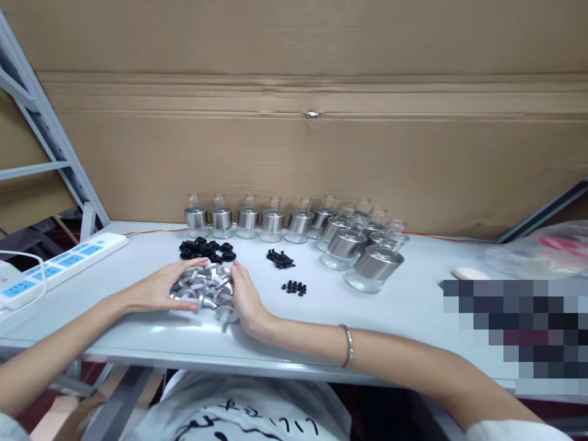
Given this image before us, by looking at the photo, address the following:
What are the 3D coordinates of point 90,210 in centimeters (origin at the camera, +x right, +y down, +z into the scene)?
(-55.1, -3.5, 40.1)

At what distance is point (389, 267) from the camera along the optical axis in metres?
0.375

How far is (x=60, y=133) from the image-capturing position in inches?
11.40

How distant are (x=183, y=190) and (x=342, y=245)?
396 mm

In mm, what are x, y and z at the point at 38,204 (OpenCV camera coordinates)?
(-598, -52, 312)

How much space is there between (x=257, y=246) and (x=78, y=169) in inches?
19.91

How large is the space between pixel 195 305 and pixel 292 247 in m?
0.287

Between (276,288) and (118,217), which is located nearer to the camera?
(276,288)

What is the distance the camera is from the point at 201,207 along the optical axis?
17.18 inches

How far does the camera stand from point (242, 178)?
0.448 m

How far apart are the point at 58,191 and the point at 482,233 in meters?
1.138

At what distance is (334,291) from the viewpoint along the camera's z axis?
0.386 metres

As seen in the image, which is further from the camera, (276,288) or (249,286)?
(276,288)

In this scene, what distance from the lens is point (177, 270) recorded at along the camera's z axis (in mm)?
275

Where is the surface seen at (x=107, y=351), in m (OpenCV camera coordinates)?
(-0.239, 0.229, 0.198)

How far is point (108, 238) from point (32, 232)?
885mm

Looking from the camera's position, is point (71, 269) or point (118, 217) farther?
point (118, 217)

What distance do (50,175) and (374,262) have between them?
724 millimetres

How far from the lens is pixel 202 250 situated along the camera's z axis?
39.0 centimetres

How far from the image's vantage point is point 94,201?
1.317ft

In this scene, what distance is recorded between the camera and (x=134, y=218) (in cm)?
45.8
